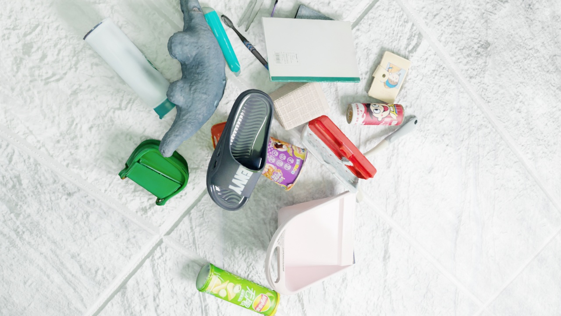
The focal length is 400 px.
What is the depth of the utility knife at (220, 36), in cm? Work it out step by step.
Edge pixels: (207, 7), (239, 74)
True size across the line of sight ≈ 16.0 cm
Size in the image = √((239 − 207)² + (74 − 7)²) = 74 px
Distance from the camera = focal length × true size / size in the image = 400 × 16.0 / 74 = 86.5 cm
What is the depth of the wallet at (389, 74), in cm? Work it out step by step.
Edge pixels: (398, 55), (378, 99)
True size across the line of sight ≈ 11.9 cm
Size in the image = √((398 − 378)² + (99 − 55)²) = 48 px
Distance from the camera = focal length × true size / size in the image = 400 × 11.9 / 48 = 99.2 cm
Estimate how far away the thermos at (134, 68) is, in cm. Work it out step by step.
Edge pixels: (94, 26), (172, 108)
True size across the line of sight ≈ 23.2 cm
Size in the image = √((172 − 94)² + (108 − 26)²) = 113 px
Distance from the camera = focal length × true size / size in the image = 400 × 23.2 / 113 = 82.1 cm
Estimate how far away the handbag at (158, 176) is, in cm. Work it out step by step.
Edge pixels: (132, 152), (183, 189)
True size across the line of sight ≈ 14.0 cm
Size in the image = √((183 − 132)² + (189 − 152)²) = 63 px
Distance from the camera = focal length × true size / size in the image = 400 × 14.0 / 63 = 88.9 cm
